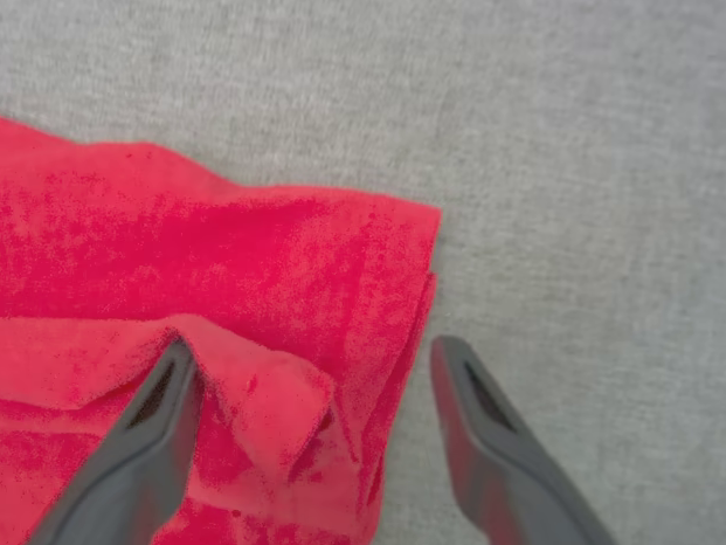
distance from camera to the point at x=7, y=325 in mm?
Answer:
143mm
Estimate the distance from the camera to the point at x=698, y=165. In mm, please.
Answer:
165mm
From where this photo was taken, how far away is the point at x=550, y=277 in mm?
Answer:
160mm
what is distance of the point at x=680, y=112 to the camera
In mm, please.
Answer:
168mm
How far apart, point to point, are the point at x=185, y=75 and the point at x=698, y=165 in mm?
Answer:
144mm
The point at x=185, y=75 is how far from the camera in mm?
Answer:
164mm
